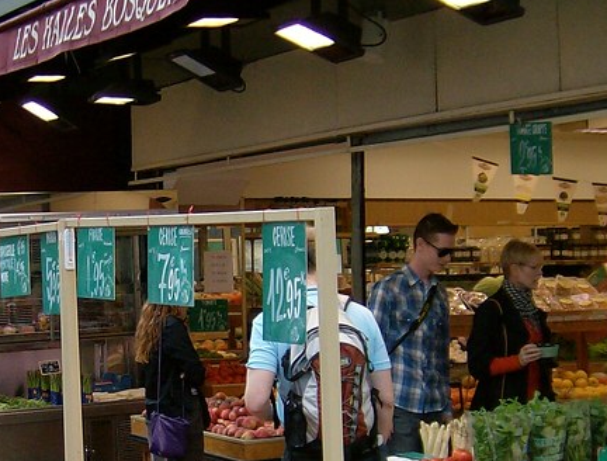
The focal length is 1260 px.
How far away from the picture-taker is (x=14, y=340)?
440 inches

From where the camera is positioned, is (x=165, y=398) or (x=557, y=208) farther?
(x=557, y=208)

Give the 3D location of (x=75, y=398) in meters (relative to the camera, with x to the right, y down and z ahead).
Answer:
(-1.06, 0.78, 5.75)

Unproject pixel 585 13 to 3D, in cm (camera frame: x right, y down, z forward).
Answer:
(161, -125, 762)

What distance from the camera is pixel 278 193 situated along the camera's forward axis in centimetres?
1246

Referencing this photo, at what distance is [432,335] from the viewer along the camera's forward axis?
819 centimetres

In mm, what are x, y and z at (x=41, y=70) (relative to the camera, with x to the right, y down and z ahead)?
(-2157, -1315, 10344)

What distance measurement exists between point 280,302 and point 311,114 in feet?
17.3

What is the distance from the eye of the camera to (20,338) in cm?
1121

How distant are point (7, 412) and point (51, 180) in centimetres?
270

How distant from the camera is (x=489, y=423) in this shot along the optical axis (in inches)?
258

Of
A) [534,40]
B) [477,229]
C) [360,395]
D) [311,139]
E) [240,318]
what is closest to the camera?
[360,395]

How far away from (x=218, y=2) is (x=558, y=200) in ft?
20.5

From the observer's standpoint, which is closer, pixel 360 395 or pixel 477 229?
pixel 360 395

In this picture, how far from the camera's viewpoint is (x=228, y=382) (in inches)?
432

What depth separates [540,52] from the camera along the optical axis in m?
7.93

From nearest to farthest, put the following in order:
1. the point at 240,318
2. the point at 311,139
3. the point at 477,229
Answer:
the point at 311,139 → the point at 240,318 → the point at 477,229

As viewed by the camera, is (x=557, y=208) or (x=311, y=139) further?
(x=557, y=208)

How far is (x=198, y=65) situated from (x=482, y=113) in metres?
2.50

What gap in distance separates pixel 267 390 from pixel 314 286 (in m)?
0.54

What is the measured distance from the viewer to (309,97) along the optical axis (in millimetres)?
9900

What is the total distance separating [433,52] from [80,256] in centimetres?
381

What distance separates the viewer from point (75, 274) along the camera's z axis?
574 cm
